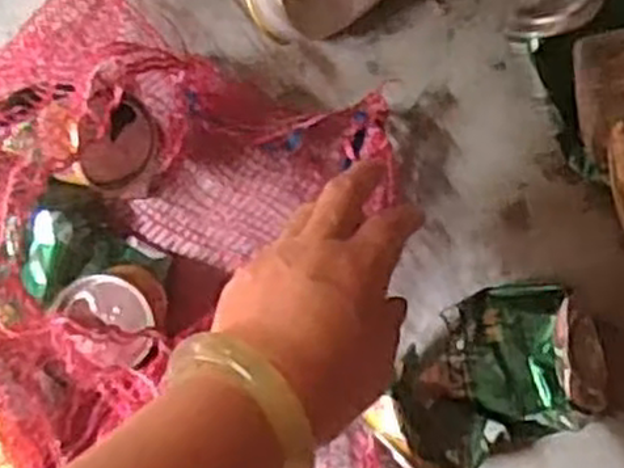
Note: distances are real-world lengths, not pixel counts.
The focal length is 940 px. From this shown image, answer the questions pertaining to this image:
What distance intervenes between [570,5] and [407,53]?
103 mm

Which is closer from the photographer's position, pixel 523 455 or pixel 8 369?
pixel 8 369

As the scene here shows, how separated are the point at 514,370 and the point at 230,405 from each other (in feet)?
0.802

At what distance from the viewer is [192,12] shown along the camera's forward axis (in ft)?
1.899

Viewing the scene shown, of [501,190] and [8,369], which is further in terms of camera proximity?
[501,190]

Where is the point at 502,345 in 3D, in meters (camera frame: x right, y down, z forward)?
(0.111, 0.064, 0.551)

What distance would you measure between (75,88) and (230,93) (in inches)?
3.90

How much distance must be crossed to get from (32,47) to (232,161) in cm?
13.3

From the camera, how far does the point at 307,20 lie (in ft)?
1.716

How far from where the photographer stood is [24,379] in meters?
0.498

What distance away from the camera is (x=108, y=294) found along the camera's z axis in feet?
1.799

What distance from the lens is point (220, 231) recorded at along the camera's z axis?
1.883 ft

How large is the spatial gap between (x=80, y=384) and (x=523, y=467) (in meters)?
0.258

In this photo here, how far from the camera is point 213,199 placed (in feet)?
1.890

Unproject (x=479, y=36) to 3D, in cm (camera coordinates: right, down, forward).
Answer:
(10.3, -12.2, 56.6)

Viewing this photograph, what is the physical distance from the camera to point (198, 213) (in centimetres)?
57.6

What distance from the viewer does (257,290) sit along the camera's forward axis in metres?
0.409

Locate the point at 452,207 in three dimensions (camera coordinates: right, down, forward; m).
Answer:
(0.085, -0.016, 0.564)

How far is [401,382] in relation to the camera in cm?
53.5

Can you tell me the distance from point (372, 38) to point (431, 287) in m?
0.157
